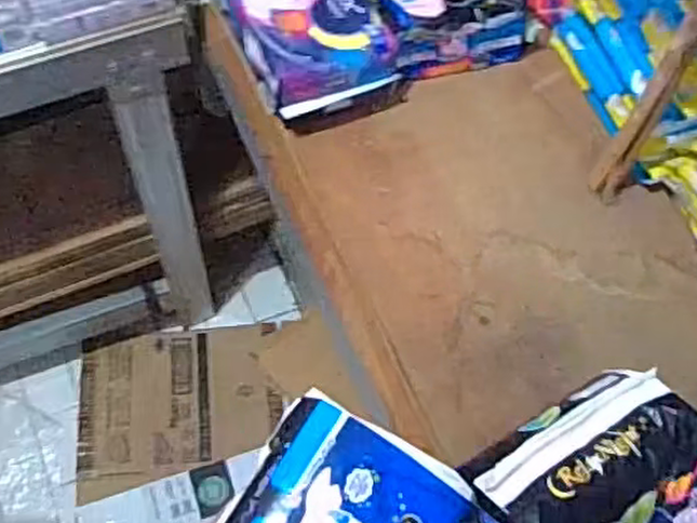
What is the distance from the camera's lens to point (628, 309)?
77.2 centimetres

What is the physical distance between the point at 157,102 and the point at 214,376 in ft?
2.16

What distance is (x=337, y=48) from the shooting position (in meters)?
0.82

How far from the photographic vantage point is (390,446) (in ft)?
1.35

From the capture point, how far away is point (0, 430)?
142.6cm

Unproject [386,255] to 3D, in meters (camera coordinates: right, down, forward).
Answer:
(0.037, -0.005, 0.767)

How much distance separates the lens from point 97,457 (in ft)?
4.66

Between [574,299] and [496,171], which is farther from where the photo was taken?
[496,171]

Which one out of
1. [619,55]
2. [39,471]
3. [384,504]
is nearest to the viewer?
[384,504]

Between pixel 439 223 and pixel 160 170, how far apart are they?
1.671ft

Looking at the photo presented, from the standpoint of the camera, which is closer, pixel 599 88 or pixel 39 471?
pixel 599 88

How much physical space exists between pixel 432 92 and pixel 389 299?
0.938 ft

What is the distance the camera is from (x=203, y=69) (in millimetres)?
1025

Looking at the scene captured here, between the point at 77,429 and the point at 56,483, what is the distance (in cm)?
10.8

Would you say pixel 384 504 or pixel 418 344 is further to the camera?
pixel 418 344

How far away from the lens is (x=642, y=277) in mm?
790

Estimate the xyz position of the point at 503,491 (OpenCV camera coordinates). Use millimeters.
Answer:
(82, 123, 408)

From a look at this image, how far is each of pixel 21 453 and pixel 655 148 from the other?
1.21 metres

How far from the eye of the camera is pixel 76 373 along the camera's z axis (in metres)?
1.49

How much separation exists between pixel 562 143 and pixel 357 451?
57.9 cm

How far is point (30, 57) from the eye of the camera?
89.8cm

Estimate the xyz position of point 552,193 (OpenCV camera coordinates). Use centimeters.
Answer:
(21.6, -7.0, 84.2)

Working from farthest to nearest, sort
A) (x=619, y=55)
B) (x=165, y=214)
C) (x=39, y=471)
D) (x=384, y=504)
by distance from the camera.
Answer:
(x=39, y=471)
(x=165, y=214)
(x=619, y=55)
(x=384, y=504)
